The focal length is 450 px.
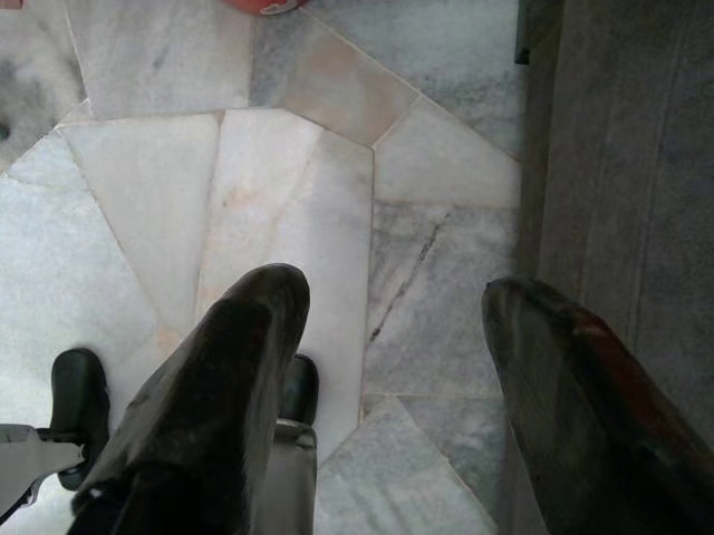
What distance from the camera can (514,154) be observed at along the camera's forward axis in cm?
69.9

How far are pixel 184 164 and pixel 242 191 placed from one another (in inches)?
3.81

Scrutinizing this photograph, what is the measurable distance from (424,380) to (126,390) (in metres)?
0.442

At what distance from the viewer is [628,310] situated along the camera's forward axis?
32.4 centimetres

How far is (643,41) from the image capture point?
0.321 metres

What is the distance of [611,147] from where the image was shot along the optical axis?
345mm

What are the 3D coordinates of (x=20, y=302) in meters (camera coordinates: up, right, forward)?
(-0.060, -0.495, 0.660)

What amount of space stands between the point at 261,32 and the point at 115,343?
522 mm

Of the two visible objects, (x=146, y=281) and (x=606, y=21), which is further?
(x=146, y=281)

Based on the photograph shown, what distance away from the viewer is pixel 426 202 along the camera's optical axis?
0.692 meters

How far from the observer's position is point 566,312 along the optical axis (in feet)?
0.251

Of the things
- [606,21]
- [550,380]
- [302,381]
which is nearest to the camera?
[550,380]

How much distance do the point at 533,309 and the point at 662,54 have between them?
327mm

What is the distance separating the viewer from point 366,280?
0.681 m

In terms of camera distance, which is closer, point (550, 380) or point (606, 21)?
point (550, 380)

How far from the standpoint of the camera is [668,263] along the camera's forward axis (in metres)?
0.302

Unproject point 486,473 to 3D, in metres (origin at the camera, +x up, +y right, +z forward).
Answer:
(-0.318, 0.197, 0.672)

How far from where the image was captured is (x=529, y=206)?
1.895 feet

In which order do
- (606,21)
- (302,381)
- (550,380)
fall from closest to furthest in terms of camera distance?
1. (550,380)
2. (606,21)
3. (302,381)

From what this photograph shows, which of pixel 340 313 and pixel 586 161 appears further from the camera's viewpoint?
pixel 340 313

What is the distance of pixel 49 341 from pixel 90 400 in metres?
0.113

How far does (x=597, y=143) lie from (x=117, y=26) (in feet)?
2.301

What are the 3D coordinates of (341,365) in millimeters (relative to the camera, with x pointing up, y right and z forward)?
(-154, -21, 672)
